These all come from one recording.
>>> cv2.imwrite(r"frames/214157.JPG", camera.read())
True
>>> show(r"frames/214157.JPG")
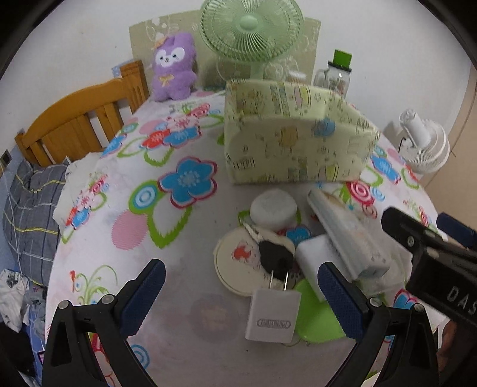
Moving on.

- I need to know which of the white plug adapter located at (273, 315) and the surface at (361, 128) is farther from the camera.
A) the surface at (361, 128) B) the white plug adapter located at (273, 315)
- A
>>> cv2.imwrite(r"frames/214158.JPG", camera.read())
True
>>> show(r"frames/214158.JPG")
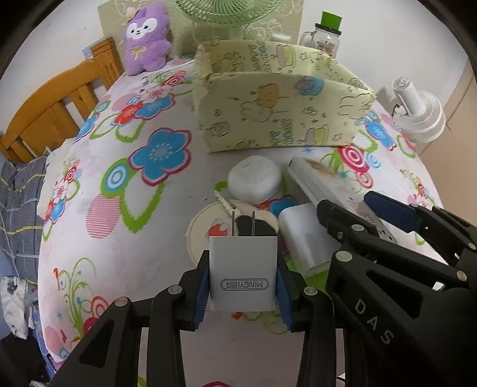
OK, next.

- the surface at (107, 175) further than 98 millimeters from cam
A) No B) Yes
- B
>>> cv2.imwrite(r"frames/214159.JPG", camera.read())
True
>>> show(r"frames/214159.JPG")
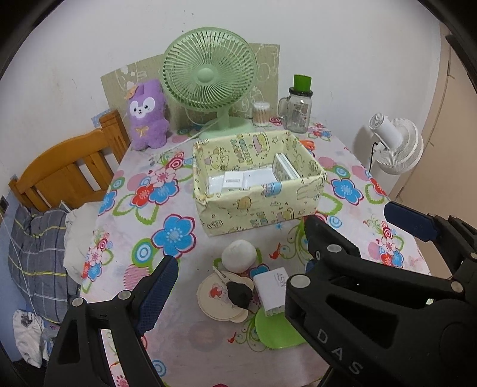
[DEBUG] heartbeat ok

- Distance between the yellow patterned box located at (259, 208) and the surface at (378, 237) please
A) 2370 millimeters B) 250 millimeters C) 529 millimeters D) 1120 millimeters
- B
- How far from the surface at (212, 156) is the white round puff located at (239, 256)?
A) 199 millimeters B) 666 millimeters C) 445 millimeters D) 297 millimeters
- A
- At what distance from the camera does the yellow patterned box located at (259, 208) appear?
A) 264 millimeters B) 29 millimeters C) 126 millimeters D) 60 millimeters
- A
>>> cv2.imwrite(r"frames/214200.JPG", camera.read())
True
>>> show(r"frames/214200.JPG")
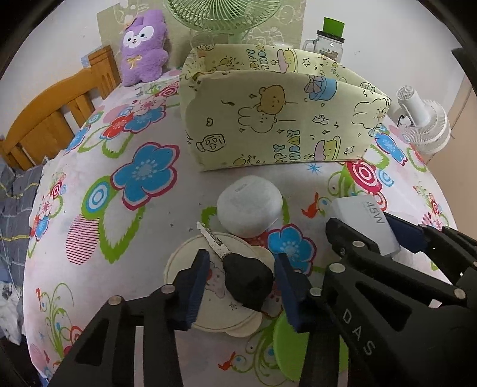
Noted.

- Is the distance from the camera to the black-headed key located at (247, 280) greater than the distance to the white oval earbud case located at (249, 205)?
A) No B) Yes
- A
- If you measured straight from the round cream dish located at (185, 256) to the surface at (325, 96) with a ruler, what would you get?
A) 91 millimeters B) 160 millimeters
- B
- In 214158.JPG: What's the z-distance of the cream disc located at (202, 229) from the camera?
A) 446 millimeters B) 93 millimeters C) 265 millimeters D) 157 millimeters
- D
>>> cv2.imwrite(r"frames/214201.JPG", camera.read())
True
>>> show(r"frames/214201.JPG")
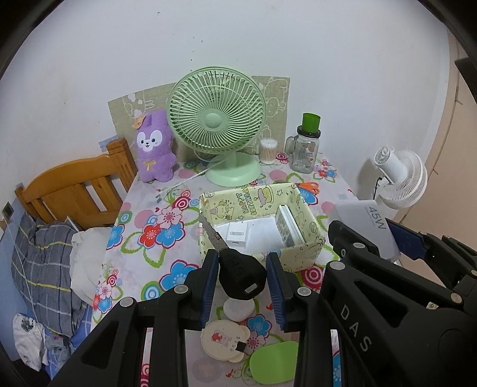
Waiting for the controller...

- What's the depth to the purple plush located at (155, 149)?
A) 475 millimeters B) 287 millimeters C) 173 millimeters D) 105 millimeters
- A
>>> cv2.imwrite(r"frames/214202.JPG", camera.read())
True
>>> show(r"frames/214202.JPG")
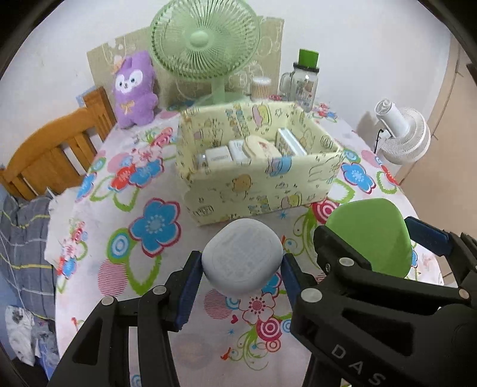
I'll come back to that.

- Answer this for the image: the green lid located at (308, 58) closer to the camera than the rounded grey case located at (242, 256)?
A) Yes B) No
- B
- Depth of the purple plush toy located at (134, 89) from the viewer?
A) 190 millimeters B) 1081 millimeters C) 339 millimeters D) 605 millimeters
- C
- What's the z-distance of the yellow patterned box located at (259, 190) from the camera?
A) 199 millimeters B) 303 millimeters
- A
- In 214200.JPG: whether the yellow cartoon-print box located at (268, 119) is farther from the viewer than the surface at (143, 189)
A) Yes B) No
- B
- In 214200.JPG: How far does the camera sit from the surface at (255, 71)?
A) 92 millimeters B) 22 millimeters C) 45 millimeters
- A
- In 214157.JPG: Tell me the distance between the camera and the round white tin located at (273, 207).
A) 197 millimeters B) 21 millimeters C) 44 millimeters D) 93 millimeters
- A
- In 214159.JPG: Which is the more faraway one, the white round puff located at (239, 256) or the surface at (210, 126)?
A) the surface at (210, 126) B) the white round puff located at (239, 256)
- A
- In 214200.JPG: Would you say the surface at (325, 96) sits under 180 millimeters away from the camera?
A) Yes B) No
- A
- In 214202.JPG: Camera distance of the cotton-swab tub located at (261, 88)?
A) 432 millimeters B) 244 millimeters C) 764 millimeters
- A
